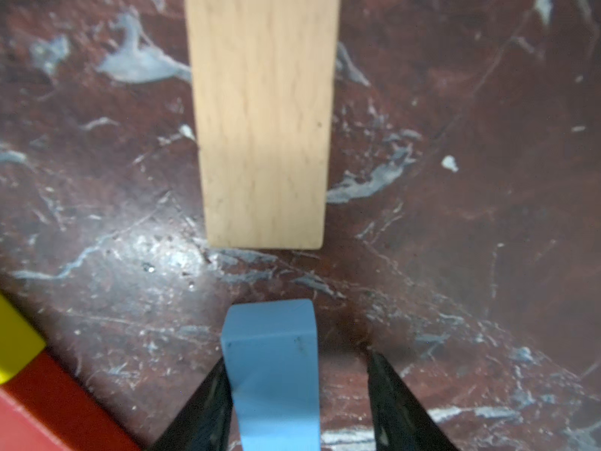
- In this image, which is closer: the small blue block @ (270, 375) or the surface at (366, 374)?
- the small blue block @ (270, 375)
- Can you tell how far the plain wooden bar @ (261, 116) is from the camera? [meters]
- 0.054 m
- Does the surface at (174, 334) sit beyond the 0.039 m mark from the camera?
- yes
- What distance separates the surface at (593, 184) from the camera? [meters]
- 0.080 m
